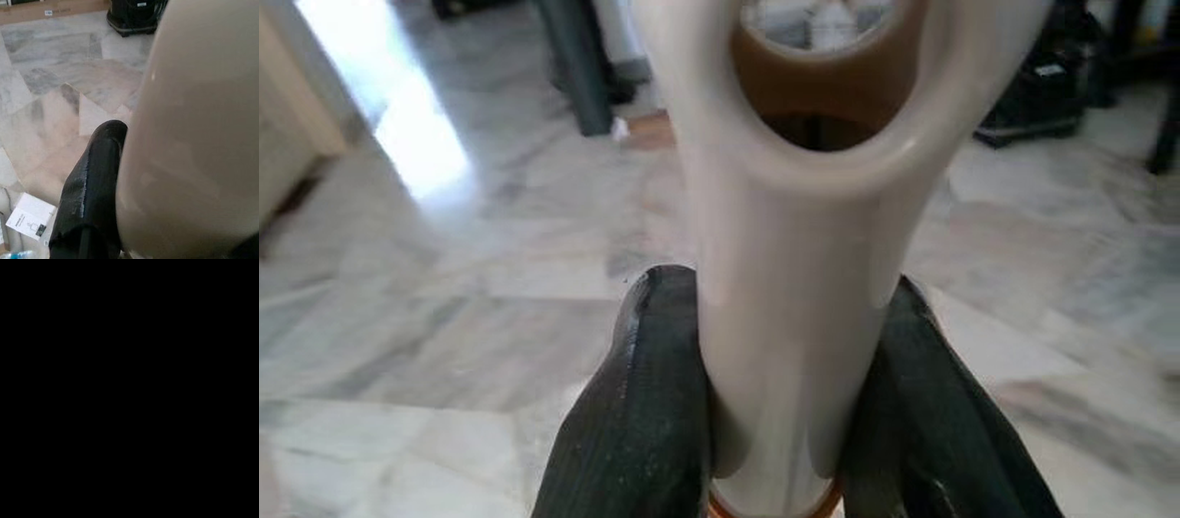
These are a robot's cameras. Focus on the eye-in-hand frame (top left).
<question>The white box at (33, 219) width, in cm? Roughly is fine.</question>
<answer>Roughly 12 cm</answer>
<question>Depth to the broad cream handle at (205, 141), please. Report lengths in cm. Roughly is fine.</question>
<answer>Roughly 5 cm</answer>
<question>Report the depth value at the white box at (33, 219). Report lengths in cm. Roughly is fine.</question>
<answer>Roughly 67 cm</answer>
